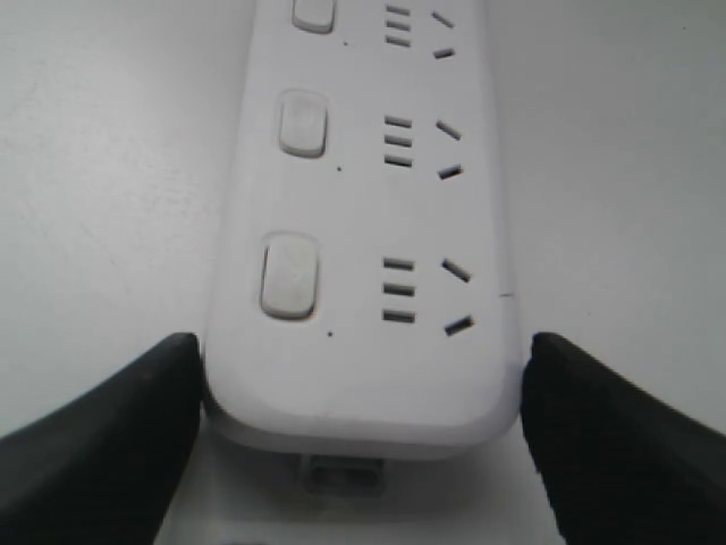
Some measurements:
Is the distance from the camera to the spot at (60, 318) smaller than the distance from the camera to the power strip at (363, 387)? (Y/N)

N

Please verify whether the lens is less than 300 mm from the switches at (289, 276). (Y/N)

Y

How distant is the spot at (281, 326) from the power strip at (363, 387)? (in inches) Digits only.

0.8

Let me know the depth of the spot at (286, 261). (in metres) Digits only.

0.124

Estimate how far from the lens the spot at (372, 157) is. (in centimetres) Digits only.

14.1

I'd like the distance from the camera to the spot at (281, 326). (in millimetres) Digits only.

118

